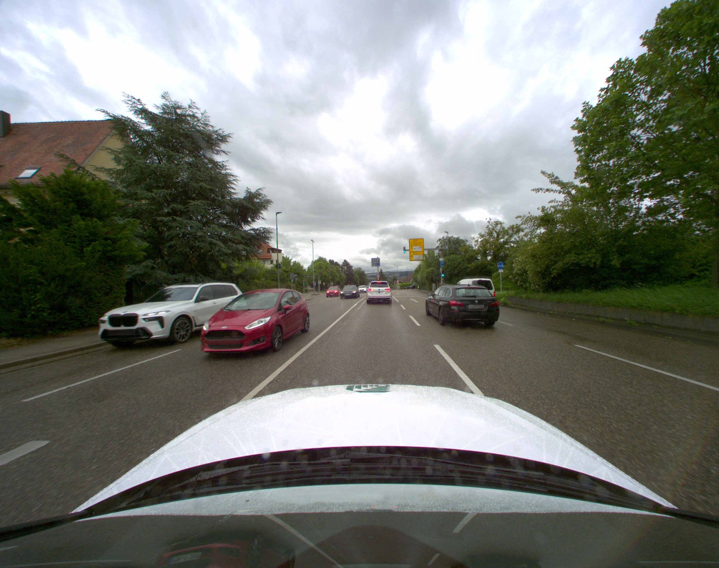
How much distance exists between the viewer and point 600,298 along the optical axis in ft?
35.0

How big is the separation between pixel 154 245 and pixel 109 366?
15.8m

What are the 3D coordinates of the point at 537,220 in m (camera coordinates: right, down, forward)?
(8.48, -3.00, 13.18)

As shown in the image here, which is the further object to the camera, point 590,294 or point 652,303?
point 590,294

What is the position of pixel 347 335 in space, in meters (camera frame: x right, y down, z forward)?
(-0.50, 1.55, 8.03)

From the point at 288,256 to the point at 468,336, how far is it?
61.9 m

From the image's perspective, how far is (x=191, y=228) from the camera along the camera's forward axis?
16426 millimetres

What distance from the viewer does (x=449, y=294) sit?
10.4 m

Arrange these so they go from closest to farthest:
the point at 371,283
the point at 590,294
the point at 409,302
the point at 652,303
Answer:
1. the point at 652,303
2. the point at 590,294
3. the point at 371,283
4. the point at 409,302

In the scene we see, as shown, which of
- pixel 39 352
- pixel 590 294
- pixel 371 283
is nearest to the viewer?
pixel 39 352

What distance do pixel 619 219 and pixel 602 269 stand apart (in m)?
2.30

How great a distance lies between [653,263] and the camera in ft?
34.5

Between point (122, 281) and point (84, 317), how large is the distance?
6.23 ft

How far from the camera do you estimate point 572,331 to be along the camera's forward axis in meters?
8.27

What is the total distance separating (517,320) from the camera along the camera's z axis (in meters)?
10.7

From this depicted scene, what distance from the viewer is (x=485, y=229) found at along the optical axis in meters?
32.9

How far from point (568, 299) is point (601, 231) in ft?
10.7

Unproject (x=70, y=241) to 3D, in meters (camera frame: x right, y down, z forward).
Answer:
(-10.32, -1.41, 9.45)

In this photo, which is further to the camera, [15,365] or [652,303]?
[652,303]

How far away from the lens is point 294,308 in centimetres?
754

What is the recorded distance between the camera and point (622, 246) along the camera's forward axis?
35.2ft

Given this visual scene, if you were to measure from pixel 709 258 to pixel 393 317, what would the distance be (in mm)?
10304

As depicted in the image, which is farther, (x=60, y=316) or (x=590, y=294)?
(x=590, y=294)
